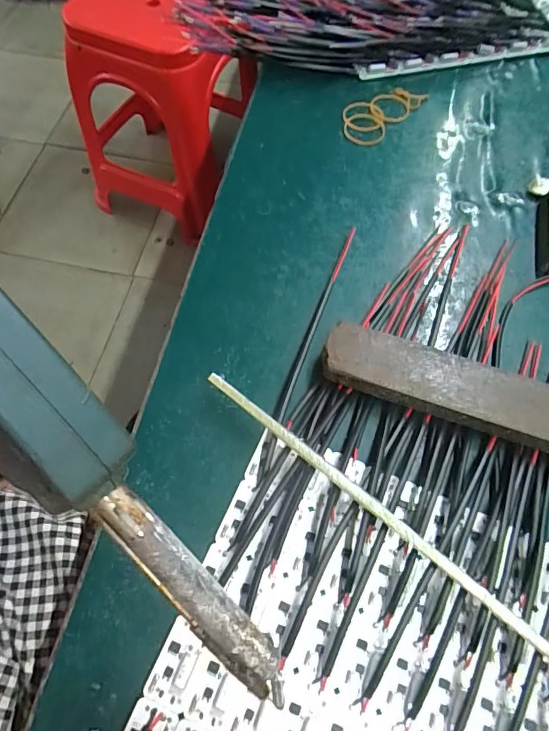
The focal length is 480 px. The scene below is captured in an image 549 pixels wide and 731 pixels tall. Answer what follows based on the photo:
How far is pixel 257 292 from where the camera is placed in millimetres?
315

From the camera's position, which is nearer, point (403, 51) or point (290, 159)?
point (290, 159)

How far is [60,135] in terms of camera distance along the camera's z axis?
4.204 feet

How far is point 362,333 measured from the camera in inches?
10.98

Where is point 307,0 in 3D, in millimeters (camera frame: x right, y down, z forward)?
(29, -317, 414)

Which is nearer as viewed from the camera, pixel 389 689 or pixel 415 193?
pixel 389 689

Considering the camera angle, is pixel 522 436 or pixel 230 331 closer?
pixel 522 436

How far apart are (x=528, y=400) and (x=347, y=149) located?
0.237 metres

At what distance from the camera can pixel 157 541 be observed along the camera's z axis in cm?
14.8

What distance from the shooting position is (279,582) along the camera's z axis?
23.6 cm

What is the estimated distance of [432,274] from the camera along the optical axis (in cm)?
32.1

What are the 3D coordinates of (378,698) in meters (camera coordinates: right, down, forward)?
(0.047, 0.151, 0.216)

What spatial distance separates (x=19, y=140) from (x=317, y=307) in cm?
133.7

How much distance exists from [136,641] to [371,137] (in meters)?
0.379

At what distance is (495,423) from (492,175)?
8.57 inches

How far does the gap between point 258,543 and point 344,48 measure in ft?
1.302

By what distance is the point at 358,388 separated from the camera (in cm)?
27.4

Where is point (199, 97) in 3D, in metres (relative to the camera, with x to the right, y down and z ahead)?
(-0.145, -0.521, 0.927)

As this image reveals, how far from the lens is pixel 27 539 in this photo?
31.9cm

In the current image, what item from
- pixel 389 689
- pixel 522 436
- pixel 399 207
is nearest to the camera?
pixel 389 689

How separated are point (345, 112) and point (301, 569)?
1.125 feet

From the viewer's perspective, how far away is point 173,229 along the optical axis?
1148 mm

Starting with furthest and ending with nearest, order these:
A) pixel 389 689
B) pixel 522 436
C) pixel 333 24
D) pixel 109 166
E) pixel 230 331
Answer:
pixel 109 166
pixel 333 24
pixel 230 331
pixel 522 436
pixel 389 689
